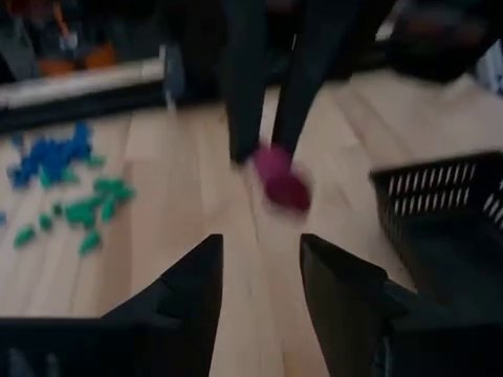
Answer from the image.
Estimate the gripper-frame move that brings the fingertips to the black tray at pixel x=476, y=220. 192 millimetres to the right, then 65 millimetres down, then 165 millimetres forward
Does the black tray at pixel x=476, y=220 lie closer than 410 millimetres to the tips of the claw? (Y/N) Y
